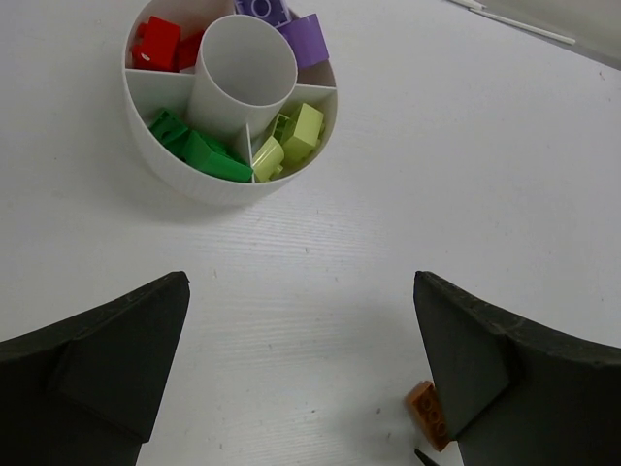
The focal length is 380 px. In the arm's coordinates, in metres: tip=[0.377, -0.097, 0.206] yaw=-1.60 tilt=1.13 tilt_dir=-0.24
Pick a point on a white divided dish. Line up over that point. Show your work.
White divided dish: pixel (240, 120)
Going straight down, the gripper lands at: (214, 298)
Gap right in the picture ≈ -0.005 m (as if seen from straight overhead; perspective puts the point's pixel right of the landing spot)
Gap up in the picture ≈ 0.112 m
Picture right, in the arm's axes = (cos(yaw), sin(yaw)) = (cos(-1.60), sin(-1.60)) = (-0.029, -1.000)
Picture up, in the arm's axes = (-sin(yaw), cos(yaw)) = (1.000, -0.029)
Move = gap right · picture right + gap up · picture up = -0.005 · (-0.029, -1.000) + 0.112 · (1.000, -0.029) = (0.112, 0.002) m
New position = tip + move = (0.377, -0.097) + (0.112, 0.002) = (0.489, -0.095) m
Length of the move = √(0.112² + 0.002²) = 0.112 m
Lined up before moving (within 0.02 m)? 0.112 ≥ 0.02, so no
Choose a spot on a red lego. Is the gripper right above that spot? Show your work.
Red lego: pixel (153, 53)
Going straight down, the gripper lands at: (214, 298)
Gap right in the picture ≈ -0.061 m
Gap up in the picture ≈ 0.148 m
Picture right, in the arm's axes = (cos(yaw), sin(yaw)) = (cos(-1.60), sin(-1.60)) = (-0.029, -1.000)
Picture up, in the arm's axes = (-sin(yaw), cos(yaw)) = (1.000, -0.029)
Move = gap right · picture right + gap up · picture up = -0.061 · (-0.029, -1.000) + 0.148 · (1.000, -0.029) = (0.150, 0.057) m
New position = tip + move = (0.377, -0.097) + (0.150, 0.057) = (0.527, -0.040) m
Length of the move = √(0.150² + 0.057²) = 0.160 m
Lined up (within 0.02 m)? 0.160 ≥ 0.02, so no
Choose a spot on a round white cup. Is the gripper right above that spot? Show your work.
Round white cup: pixel (246, 67)
Going straight down, the gripper lands at: (214, 298)
Gap right in the picture ≈ 0.000 m
Gap up in the picture ≈ 0.160 m
Picture right, in the arm's axes = (cos(yaw), sin(yaw)) = (cos(-1.60), sin(-1.60)) = (-0.029, -1.000)
Picture up, in the arm's axes = (-sin(yaw), cos(yaw)) = (1.000, -0.029)
Move = gap right · picture right + gap up · picture up = 0.000 · (-0.029, -1.000) + 0.160 · (1.000, -0.029) = (0.160, -0.005) m
New position = tip + move = (0.377, -0.097) + (0.160, -0.005) = (0.537, -0.102) m
Length of the move = √(0.160² + (-0.005)²) = 0.160 m
Lined up (within 0.02 m)? 0.160 ≥ 0.02, so no
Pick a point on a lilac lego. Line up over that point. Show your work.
Lilac lego: pixel (303, 33)
Going straight down, the gripper lands at: (214, 298)
Gap right in the picture ≈ 0.037 m
Gap up in the picture ≈ 0.184 m
Picture right, in the arm's axes = (cos(yaw), sin(yaw)) = (cos(-1.60), sin(-1.60)) = (-0.029, -1.000)
Picture up, in the arm's axes = (-sin(yaw), cos(yaw)) = (1.000, -0.029)
Move = gap right · picture right + gap up · picture up = 0.037 · (-0.029, -1.000) + 0.184 · (1.000, -0.029) = (0.183, -0.042) m
New position = tip + move = (0.377, -0.097) + (0.183, -0.042) = (0.560, -0.139) m
Length of the move = √(0.183² + (-0.042)²) = 0.188 m
Lined up before moving (within 0.02 m)? 0.188 ≥ 0.02, so no
